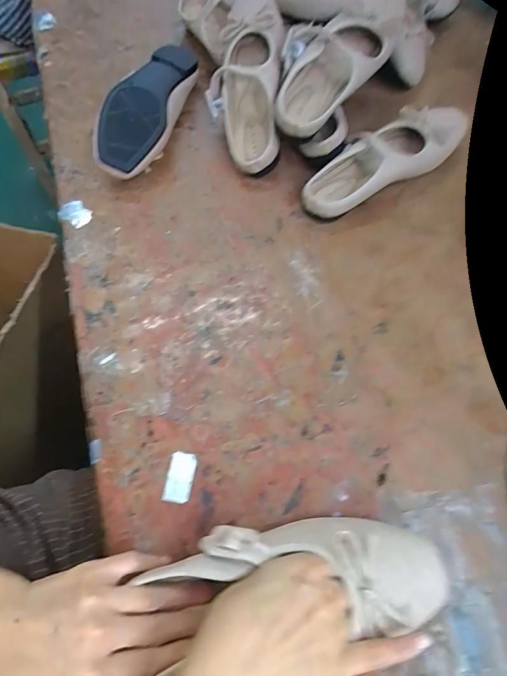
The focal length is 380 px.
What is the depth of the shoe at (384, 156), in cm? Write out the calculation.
Edge pixels: (303, 208), (462, 111)
Actual size across the line of sight ~ 23.2 cm
Size in pixels = sqrt((462 - 303)**2 + (208 - 111)**2) = 186 px
Depth = focal length * actual size / size in pixels = 380 * 23.2 / 186 = 47.4 cm
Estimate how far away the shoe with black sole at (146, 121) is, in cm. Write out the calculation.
Edge pixels: (174, 45), (111, 176)
Actual size across the line of sight ~ 19.2 cm
Size in pixels = sqrt((174 - 111)**2 + (176 - 45)**2) = 145 px
Depth = focal length * actual size / size in pixels = 380 * 19.2 / 145 = 50.3 cm
